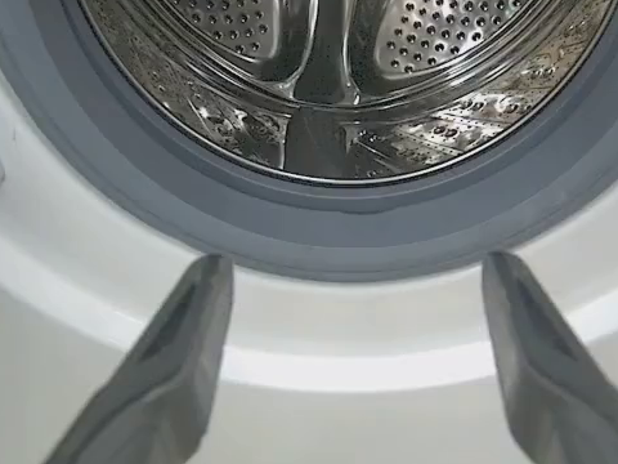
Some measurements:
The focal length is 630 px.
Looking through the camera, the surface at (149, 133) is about 39 centimeters away.
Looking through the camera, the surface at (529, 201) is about 34 centimeters away.
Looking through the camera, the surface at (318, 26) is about 69 centimeters away.
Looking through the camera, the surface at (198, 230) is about 36 centimeters away.
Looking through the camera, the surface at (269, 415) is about 44 centimeters away.
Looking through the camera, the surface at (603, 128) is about 31 centimeters away.
